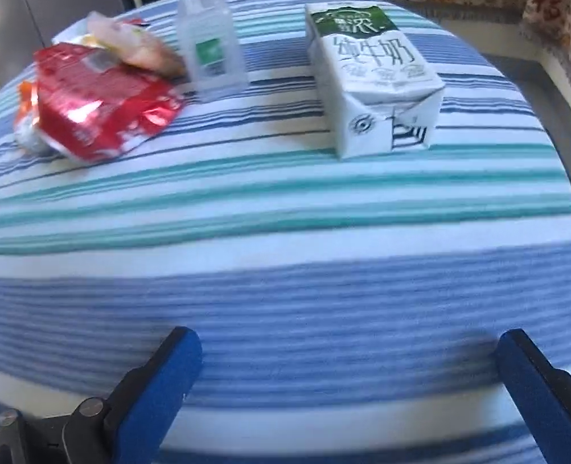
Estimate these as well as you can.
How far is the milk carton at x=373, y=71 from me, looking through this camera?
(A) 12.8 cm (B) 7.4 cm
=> (A)
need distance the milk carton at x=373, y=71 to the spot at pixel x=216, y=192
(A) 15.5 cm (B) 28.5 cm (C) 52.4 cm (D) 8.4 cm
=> (D)
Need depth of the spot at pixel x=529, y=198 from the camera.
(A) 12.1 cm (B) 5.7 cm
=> (A)
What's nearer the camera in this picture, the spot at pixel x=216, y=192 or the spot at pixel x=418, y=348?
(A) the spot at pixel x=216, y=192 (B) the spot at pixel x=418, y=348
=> (B)
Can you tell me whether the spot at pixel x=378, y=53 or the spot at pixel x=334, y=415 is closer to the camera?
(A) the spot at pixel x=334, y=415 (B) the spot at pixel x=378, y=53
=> (A)
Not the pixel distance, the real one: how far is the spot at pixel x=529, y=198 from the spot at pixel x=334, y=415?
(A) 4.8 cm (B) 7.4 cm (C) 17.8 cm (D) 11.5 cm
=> (D)
